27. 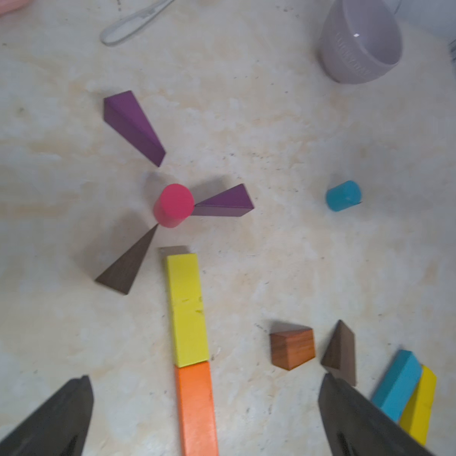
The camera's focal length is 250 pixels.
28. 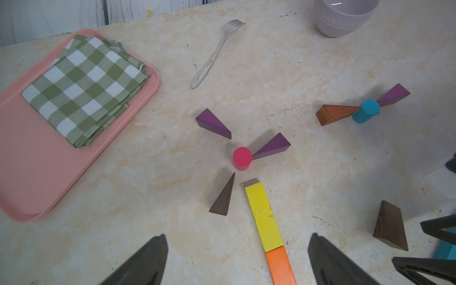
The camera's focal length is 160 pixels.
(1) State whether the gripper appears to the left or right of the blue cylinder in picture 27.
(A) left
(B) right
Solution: A
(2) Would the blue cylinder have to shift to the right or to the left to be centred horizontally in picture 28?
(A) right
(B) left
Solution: B
